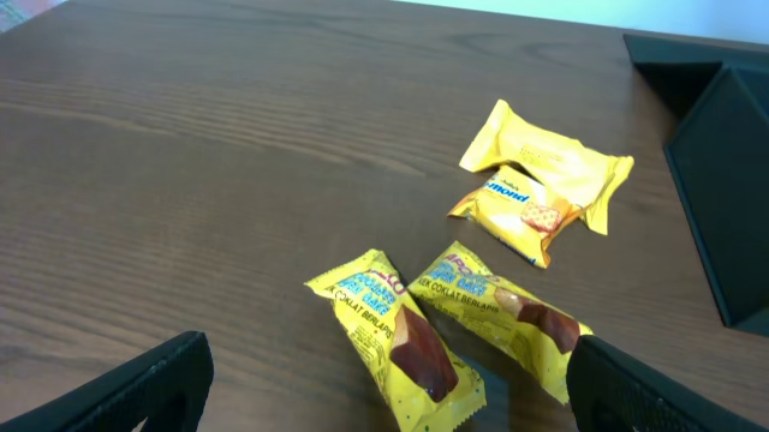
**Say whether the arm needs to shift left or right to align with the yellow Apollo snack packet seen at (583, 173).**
Right

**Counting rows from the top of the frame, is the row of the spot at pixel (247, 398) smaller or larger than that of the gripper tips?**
Larger

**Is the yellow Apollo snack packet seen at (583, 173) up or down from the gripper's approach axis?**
Down

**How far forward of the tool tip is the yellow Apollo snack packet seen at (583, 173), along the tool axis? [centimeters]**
19.4cm

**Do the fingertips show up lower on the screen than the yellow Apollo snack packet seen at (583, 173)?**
Yes

